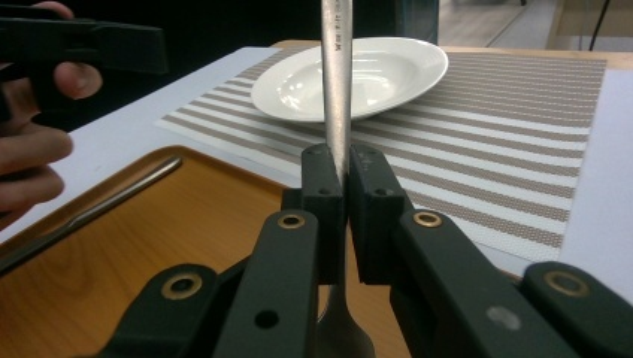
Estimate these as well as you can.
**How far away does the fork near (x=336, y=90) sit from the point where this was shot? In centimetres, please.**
About 11.5 centimetres.

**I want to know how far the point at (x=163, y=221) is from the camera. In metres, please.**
Roughly 0.267 metres from the viewpoint.

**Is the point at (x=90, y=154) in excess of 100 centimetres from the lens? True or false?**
false

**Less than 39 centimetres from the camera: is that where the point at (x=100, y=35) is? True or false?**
true

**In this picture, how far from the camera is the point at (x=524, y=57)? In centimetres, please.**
The depth is 38.0 centimetres.

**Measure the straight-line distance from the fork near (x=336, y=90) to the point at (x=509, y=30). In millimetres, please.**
They're about 2756 millimetres apart.

